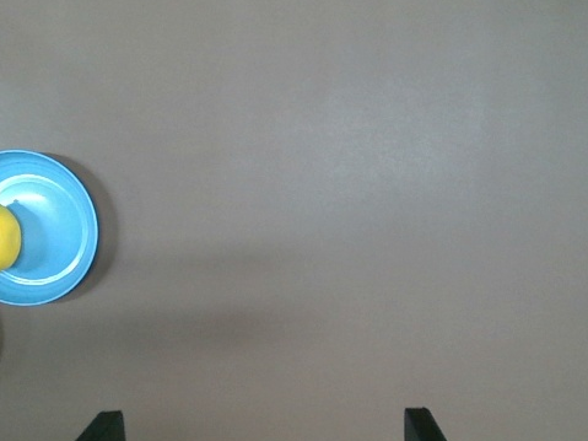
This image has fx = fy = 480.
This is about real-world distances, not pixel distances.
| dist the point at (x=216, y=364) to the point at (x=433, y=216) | 13.5 inches. |
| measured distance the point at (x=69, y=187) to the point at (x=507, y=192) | 21.8 inches. |
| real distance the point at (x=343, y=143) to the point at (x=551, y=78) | 10.6 inches. |
